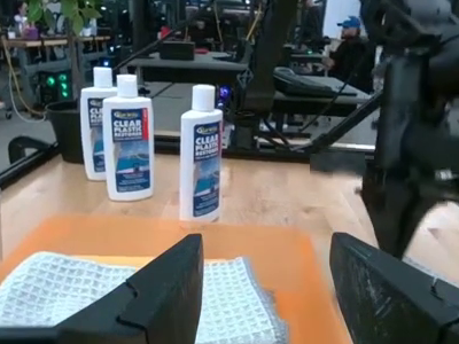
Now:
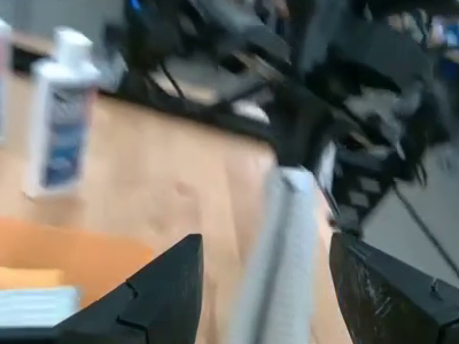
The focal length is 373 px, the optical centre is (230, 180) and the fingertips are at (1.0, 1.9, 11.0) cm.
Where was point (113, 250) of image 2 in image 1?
[273, 243]
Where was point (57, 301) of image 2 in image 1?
[233, 272]
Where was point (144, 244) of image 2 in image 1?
[304, 236]
